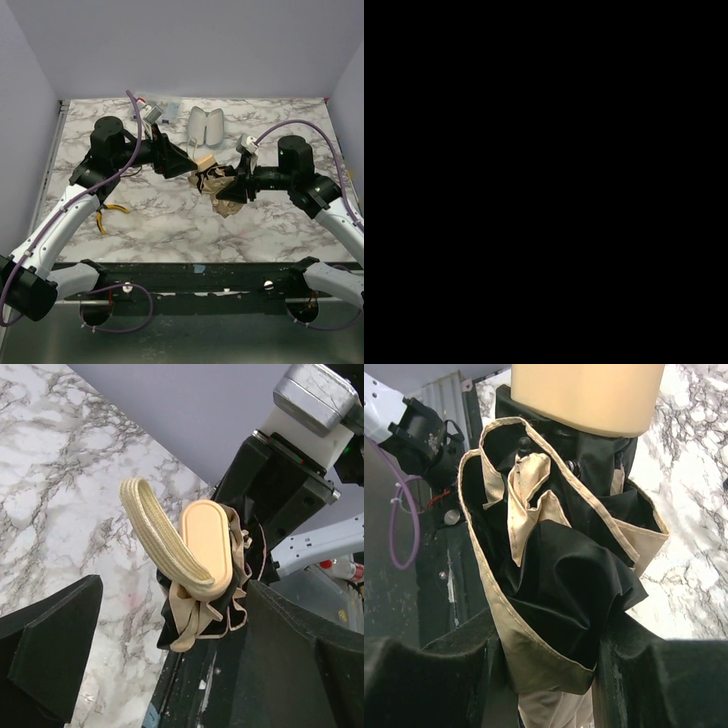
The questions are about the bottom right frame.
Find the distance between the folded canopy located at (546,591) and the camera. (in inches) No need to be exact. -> The depth is 3 inches.
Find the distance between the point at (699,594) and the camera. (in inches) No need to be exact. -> The depth is 14 inches.
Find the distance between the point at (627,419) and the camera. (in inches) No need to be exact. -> The depth is 3 inches.
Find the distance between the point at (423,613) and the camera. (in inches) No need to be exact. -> The depth is 19 inches.
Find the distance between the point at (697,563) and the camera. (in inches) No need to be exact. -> The depth is 15 inches.
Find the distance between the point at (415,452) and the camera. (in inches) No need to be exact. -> The depth is 18 inches.
